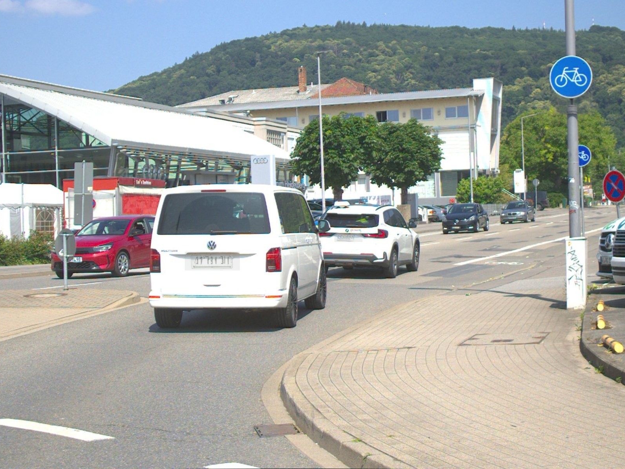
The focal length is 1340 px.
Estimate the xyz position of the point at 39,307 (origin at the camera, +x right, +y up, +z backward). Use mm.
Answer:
(-4455, -1184, -21748)

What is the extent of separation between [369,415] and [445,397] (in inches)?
41.7

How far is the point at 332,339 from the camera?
664 inches

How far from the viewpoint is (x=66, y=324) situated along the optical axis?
19281 mm

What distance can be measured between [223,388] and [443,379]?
2.14m

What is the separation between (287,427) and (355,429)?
1062 millimetres

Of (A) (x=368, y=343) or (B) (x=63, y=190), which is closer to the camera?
(A) (x=368, y=343)

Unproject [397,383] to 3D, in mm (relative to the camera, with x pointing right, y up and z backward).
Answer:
(740, -1290, -11701)

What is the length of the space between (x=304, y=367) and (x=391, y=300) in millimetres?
9300

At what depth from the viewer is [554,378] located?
11697 millimetres

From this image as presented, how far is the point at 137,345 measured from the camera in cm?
1658

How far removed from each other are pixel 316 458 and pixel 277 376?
4.83 meters

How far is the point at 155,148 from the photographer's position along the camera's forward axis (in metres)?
67.0

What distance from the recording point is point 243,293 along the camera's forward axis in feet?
56.3

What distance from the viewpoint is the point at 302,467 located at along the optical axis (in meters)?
8.38

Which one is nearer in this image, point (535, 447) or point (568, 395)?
point (535, 447)

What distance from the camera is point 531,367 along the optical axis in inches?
491

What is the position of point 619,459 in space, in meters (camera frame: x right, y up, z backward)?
(1.80, -1.31, -7.88)

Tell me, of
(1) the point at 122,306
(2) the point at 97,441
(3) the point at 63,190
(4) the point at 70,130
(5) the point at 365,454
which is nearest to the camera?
(5) the point at 365,454

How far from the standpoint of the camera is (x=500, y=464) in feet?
25.6

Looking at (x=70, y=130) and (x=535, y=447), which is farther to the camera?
(x=70, y=130)

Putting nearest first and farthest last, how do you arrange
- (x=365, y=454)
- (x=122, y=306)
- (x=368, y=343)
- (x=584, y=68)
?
(x=365, y=454), (x=368, y=343), (x=584, y=68), (x=122, y=306)

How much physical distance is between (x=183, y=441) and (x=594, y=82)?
11.3m
